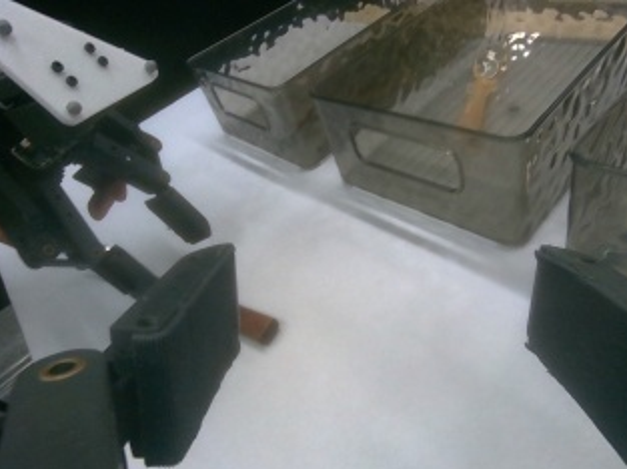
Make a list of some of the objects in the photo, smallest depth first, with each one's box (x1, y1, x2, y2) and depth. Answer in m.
brown wooden stick: [238, 307, 278, 345]; 0.250 m
gray transparent plastic basket: [188, 0, 423, 168]; 0.461 m

